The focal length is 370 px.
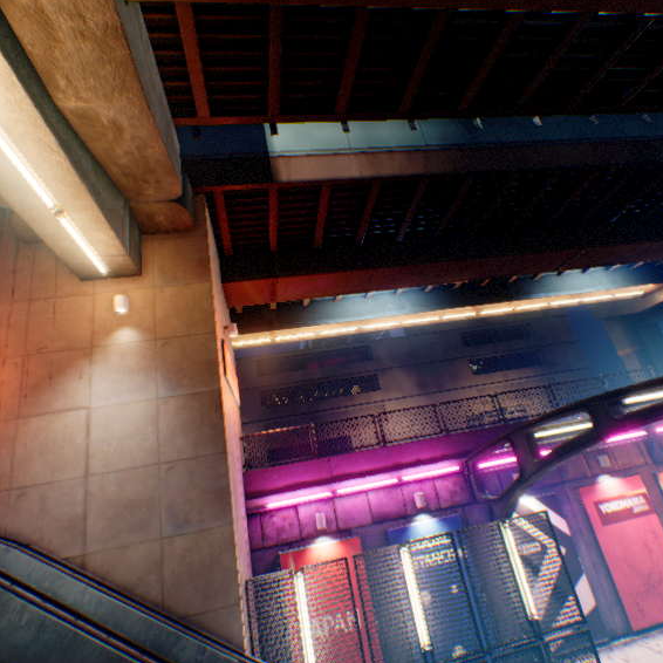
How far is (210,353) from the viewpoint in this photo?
943 cm

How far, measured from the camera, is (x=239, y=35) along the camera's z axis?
7815 millimetres

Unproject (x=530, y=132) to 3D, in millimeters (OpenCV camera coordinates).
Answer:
(7450, -7482, 14394)

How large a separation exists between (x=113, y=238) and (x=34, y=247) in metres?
3.35

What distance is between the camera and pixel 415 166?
12946 mm

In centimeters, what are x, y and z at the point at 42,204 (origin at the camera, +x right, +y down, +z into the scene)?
(-558, -245, 701)

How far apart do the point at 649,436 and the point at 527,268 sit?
326 inches

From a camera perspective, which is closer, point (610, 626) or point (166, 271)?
point (166, 271)

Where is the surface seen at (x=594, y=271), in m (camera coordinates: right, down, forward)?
(16.39, -3.78, 24.08)

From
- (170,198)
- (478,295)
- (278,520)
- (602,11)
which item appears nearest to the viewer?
(602,11)

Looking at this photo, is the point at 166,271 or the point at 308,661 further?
the point at 166,271

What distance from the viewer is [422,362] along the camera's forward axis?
37.5m

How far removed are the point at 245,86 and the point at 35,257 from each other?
23.1ft

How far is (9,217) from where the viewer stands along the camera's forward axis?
9.96 meters

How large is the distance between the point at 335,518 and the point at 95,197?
11273 millimetres

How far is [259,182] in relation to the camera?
1174 cm

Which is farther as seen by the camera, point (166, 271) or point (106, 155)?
point (166, 271)

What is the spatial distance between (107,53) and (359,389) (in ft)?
109

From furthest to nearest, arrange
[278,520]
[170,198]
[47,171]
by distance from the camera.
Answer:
1. [278,520]
2. [170,198]
3. [47,171]

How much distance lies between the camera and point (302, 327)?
64.9 ft

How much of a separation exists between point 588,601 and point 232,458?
41.2 ft

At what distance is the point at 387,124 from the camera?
1345 cm

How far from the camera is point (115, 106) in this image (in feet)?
20.3
